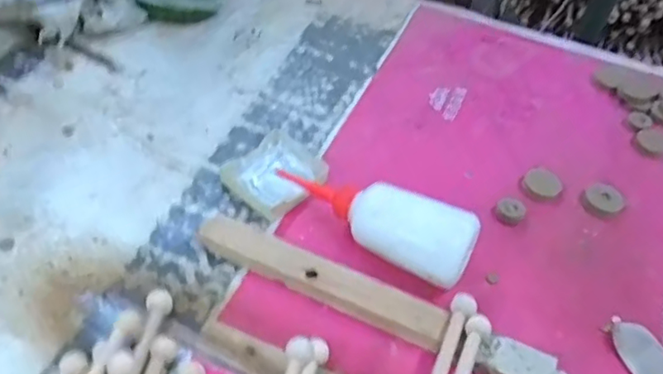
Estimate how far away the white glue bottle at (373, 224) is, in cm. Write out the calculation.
Endpoints: (276, 173), (475, 244)
Actual span: about 17.8 cm
Apparent span = sqrt((475 - 276)^2 + (244 - 173)^2) = 211 px
Focal length: about 610 px
Depth = focal length * actual span / apparent span = 610 * 17.8 / 211 = 51.5 cm
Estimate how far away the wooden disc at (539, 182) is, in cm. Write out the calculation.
Endpoints: (525, 173), (560, 193)
Actual span: about 3.8 cm
Apparent span = sqrt((560 - 525)^2 + (193 - 173)^2) = 40 px
Depth = focal length * actual span / apparent span = 610 * 3.8 / 40 = 58.0 cm
